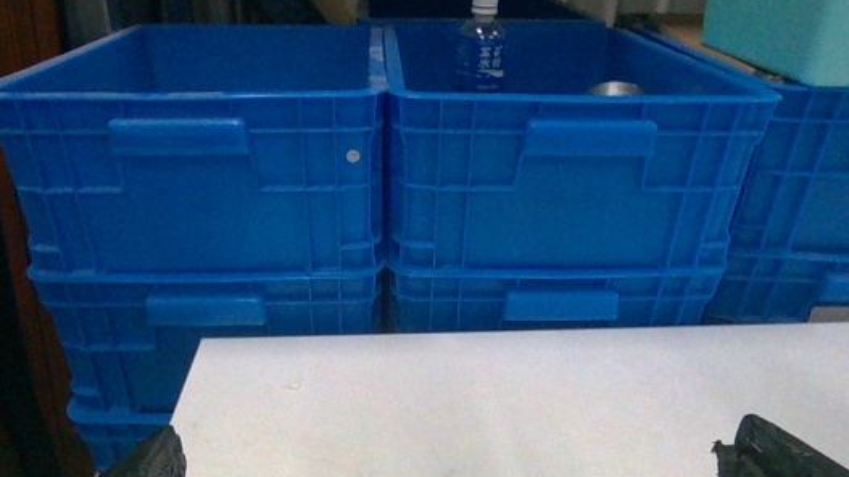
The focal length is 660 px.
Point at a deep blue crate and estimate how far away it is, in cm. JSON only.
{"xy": [169, 147], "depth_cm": 49.3}
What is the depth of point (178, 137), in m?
0.49
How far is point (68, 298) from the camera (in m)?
0.57
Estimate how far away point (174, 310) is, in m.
0.57
